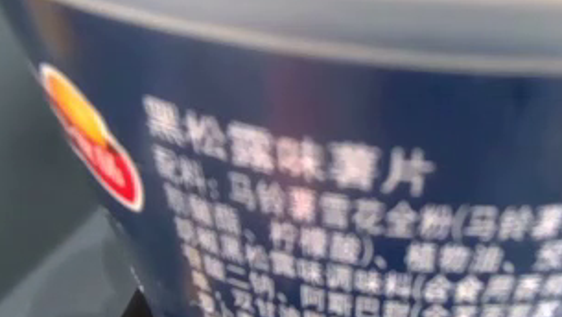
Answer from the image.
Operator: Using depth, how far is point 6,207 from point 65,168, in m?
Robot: 0.033
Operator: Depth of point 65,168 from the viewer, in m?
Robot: 0.305
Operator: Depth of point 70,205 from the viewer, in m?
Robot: 0.292
